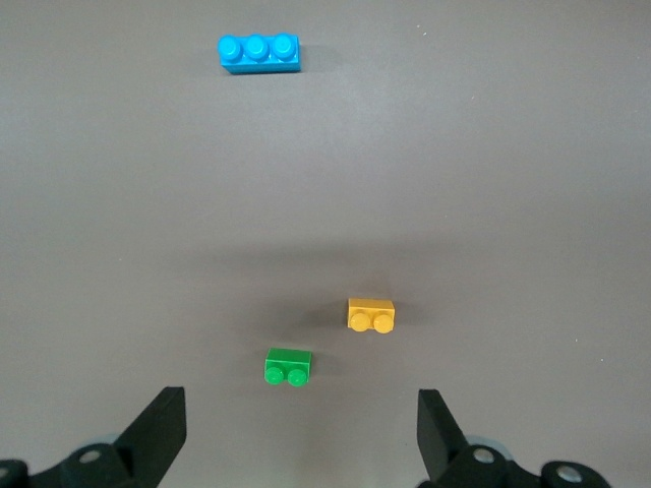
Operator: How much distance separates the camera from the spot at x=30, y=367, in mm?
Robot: Maybe 593 mm.
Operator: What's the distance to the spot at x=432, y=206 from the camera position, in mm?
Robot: Maybe 540 mm.
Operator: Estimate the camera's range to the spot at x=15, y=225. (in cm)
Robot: Estimated at 54.6 cm.
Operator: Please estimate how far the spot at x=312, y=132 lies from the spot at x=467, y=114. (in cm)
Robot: The distance is about 20.4 cm.
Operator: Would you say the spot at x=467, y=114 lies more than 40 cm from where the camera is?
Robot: Yep
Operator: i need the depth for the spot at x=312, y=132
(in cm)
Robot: Around 52.0 cm.
